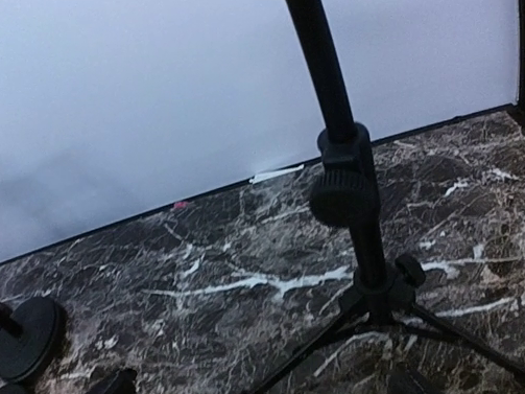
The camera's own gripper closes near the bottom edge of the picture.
Does the hand have to go higher or lower in its camera image to point at the stand at (344, 200)?
A) down
B) up
-> B
I need to center on the stand at (344, 200). Shift left or right?
A) left
B) right
-> B
Report the distance the stand at (344, 200) lies ahead of the fingertips along the gripper's heading.
A) 7.4 cm
B) 13.9 cm
C) 25.9 cm
D) 4.0 cm
-> D
